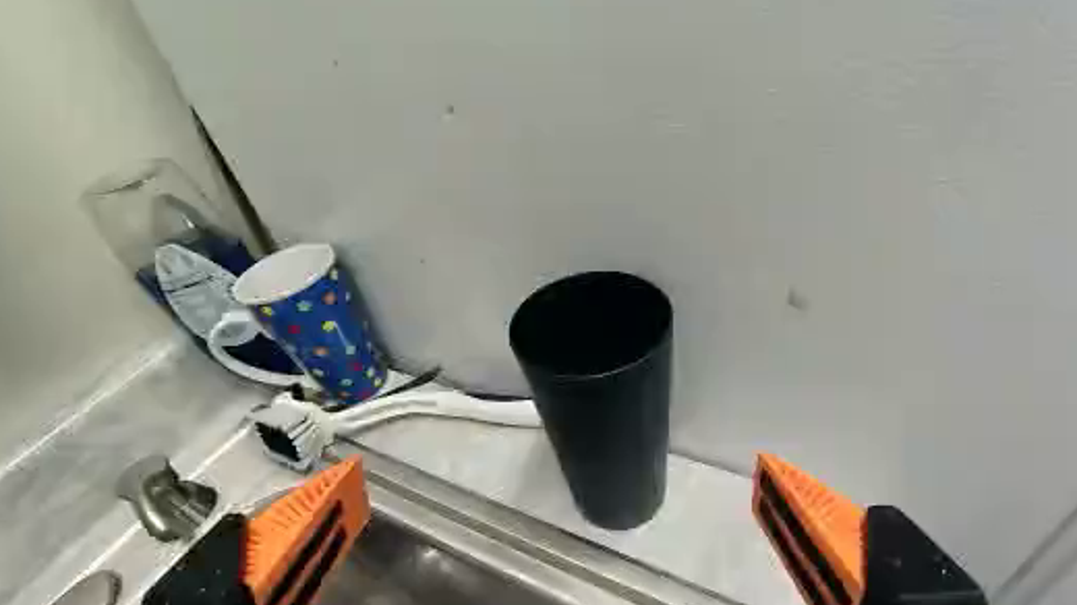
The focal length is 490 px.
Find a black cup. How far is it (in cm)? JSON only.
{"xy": [589, 336], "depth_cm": 30.8}
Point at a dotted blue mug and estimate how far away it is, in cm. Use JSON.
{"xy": [295, 295], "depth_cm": 39.7}
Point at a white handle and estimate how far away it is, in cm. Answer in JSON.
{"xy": [235, 326], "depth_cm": 43.3}
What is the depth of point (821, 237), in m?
0.228
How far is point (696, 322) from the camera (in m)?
0.295
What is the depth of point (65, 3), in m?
0.363
